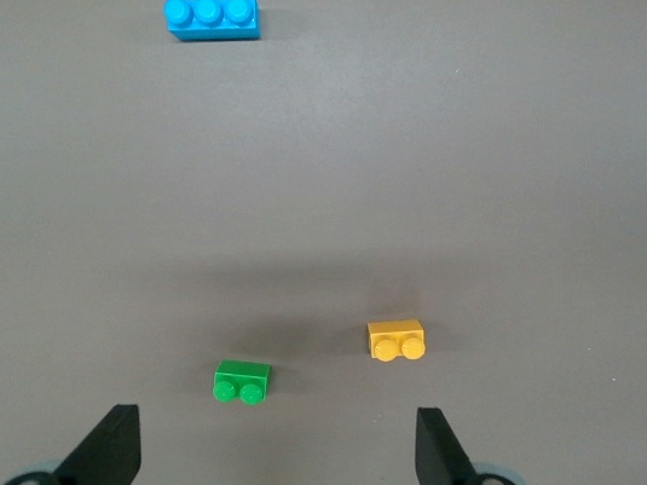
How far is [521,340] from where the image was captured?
59.1 cm

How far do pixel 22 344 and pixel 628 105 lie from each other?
2.589 ft

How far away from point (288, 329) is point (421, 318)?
0.543ft

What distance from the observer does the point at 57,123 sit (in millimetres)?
535

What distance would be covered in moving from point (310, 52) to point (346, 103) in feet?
0.229

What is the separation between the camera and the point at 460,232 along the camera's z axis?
0.566 m

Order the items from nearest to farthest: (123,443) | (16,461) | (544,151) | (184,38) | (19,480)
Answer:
(19,480) < (123,443) < (184,38) < (544,151) < (16,461)

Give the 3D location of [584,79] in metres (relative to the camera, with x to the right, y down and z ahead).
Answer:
(0.297, -0.186, 0.538)

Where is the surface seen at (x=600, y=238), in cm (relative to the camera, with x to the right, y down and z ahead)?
(33.3, -0.5, 57.0)

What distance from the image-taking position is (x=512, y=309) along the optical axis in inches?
22.99

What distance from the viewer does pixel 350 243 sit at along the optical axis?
22.31 inches

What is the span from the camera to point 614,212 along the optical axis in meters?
0.565

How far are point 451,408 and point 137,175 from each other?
0.487 metres

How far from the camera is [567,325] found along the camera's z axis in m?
0.589

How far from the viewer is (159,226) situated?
22.00 inches

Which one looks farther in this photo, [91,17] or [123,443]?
[91,17]

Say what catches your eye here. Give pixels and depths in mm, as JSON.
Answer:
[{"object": "green two-stud brick", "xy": [242, 382], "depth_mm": 553}, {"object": "blue three-stud brick", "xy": [213, 16], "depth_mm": 474}, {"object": "yellow block", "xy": [396, 340], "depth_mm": 547}]

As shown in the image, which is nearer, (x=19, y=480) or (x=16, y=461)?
(x=19, y=480)
